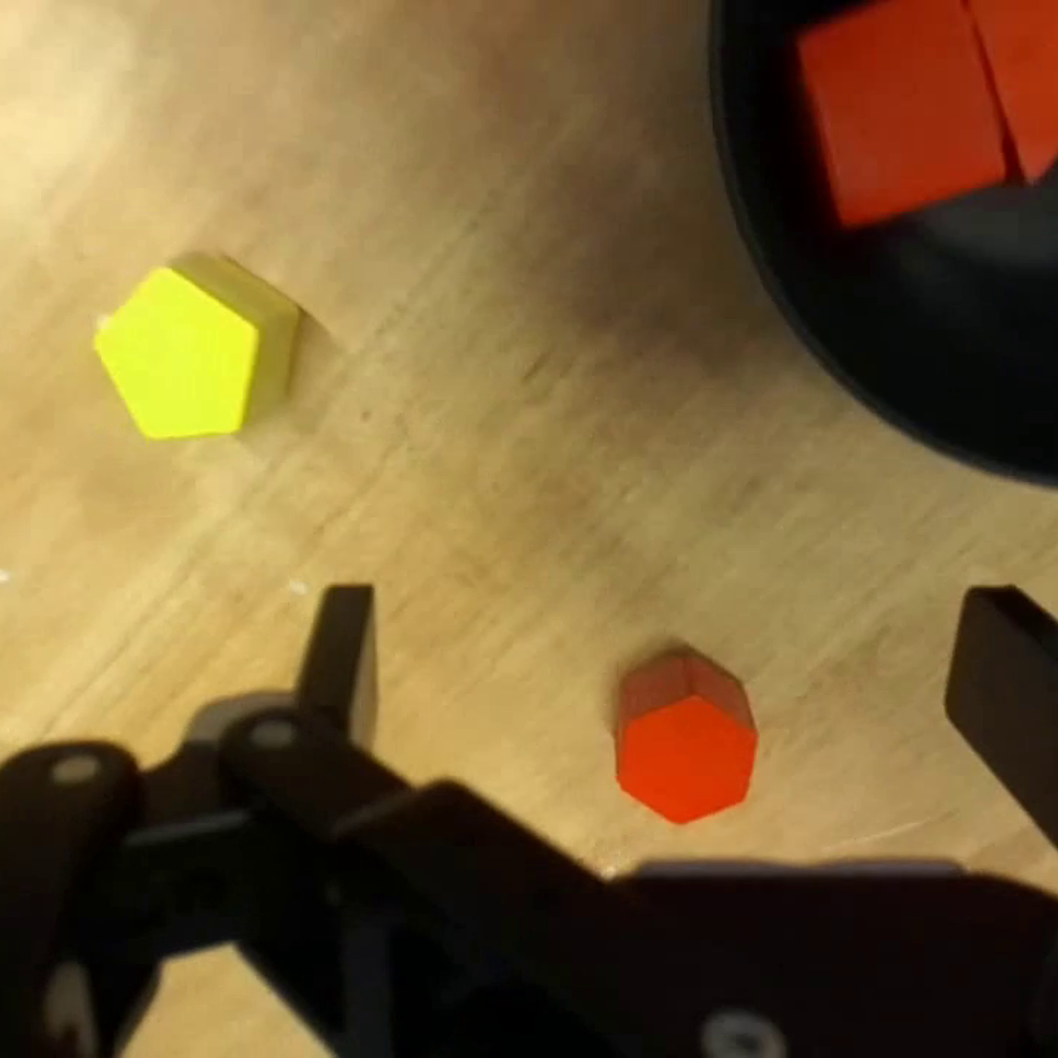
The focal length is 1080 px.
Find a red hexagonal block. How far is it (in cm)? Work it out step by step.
Location: (685, 758)
Opposite edges: (680, 643), (689, 821)
Size in pixels = √((689 - 680)² + (821 - 643)²) = 178 px
True size ≈ 4.9 cm
Distance from the camera = focal length · true size / size in pixels = 1080 · 4.9 / 178 = 29.7 cm
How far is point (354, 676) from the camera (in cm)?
12.8
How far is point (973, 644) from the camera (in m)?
0.155
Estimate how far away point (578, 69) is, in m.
0.261
